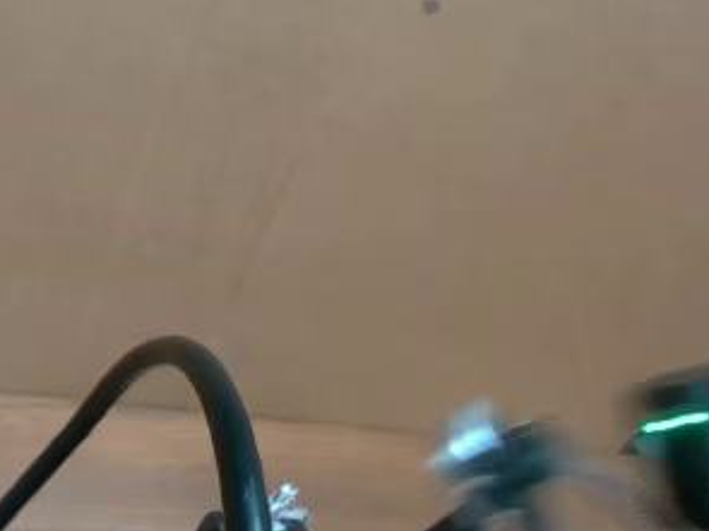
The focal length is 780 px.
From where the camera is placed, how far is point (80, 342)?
2.599ft

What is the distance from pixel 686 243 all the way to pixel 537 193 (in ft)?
0.74

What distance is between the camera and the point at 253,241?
77.4 centimetres

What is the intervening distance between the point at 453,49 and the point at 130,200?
319mm

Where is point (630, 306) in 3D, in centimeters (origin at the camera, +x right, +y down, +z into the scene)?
(33.1, 5.0, 98.9)

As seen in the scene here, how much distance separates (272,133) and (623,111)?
1.141 feet

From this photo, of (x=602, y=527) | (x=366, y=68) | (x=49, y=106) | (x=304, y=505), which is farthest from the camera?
(x=602, y=527)

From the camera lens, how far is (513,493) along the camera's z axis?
13.16 inches

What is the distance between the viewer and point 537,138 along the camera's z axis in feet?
2.59

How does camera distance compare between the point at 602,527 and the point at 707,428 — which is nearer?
the point at 707,428

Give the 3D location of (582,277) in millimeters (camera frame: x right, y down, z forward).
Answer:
(259, 14, 935)

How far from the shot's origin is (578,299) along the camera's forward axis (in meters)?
0.96

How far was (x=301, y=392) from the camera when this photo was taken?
0.93 m

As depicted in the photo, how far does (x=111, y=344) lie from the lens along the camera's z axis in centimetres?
80.7

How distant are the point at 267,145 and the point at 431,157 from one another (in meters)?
0.16

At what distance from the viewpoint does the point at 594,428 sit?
3.771 feet

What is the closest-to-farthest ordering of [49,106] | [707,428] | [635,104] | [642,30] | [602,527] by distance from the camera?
[707,428], [49,106], [642,30], [635,104], [602,527]

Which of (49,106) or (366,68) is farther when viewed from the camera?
(366,68)

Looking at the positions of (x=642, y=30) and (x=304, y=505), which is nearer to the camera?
(x=642, y=30)

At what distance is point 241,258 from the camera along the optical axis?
2.568 feet

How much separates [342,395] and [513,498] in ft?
2.07

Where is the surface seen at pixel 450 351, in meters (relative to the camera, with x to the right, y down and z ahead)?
(0.112, 0.105, 0.960)

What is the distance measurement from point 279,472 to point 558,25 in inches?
21.64
